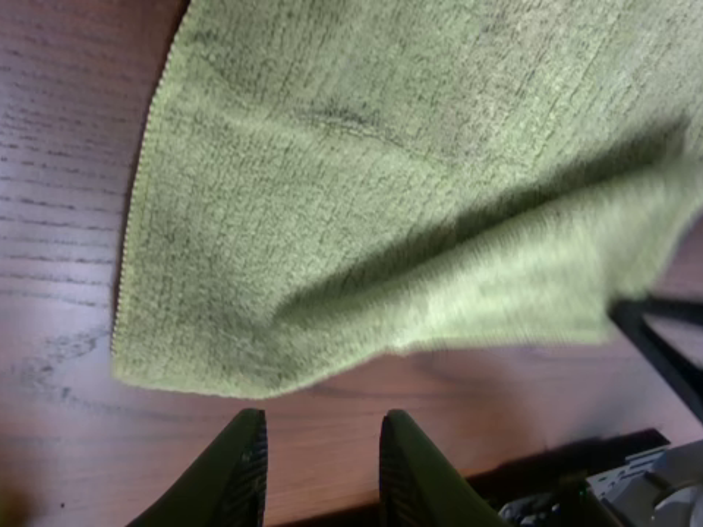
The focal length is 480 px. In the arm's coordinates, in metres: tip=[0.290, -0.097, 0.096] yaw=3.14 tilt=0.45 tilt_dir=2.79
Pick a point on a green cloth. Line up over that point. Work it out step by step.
Green cloth: at (426, 176)
Where the gripper would land: (196, 202)
Offset right in the image: about 0.102 m
Offset up in the image: about -0.008 m, after correcting for the viewing angle (in raw pixels, the point is above the landing spot)
Image right, in the arm's axes = (cos(yaw), sin(yaw)) = (cos(3.14), sin(3.14)) = (-1.000, 0.002)
Image up, in the arm's axes = (-sin(yaw), cos(yaw)) = (-0.002, -1.000)
Move = offset right * image right + offset up * image up = 0.102 * (-1.000, 0.002) + (-0.008) * (-0.002, -1.000) = (-0.102, 0.008) m
Goal = tip + move = (0.290, -0.097) + (-0.102, 0.008) = (0.188, -0.089) m
Distance to move = sqrt((-0.102)^2 + 0.008^2) = 0.102 m
Lined up before the move (within 0.02 m)? 0.102 >= 0.02, so no
